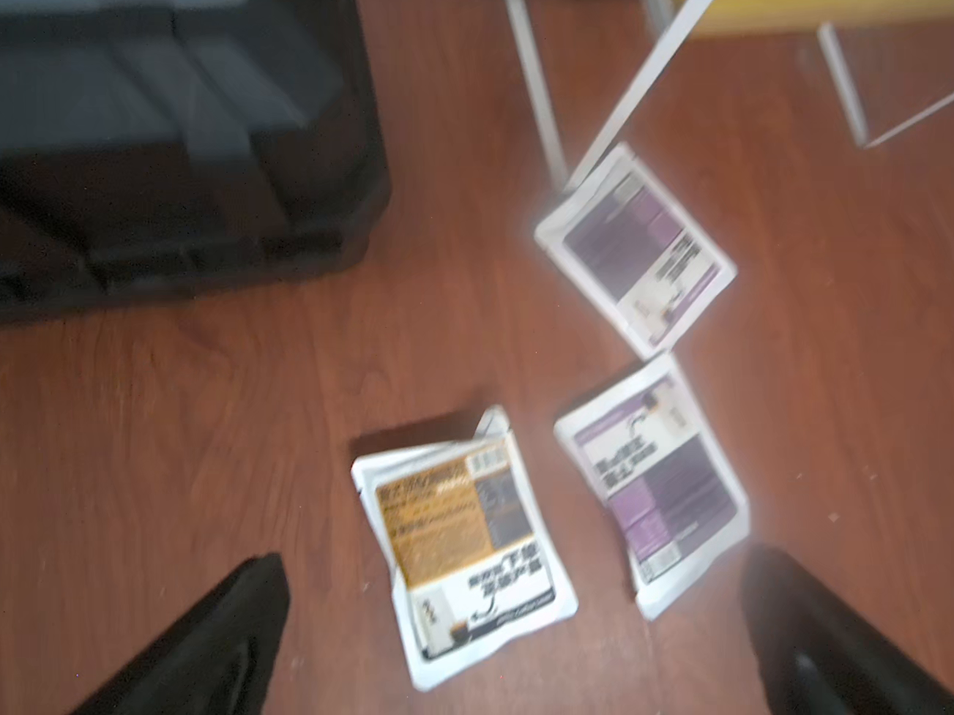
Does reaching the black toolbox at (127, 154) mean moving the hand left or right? left
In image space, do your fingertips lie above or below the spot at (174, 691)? above
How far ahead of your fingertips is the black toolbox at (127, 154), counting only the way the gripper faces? 3.2 inches
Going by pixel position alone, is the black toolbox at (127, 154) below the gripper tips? no
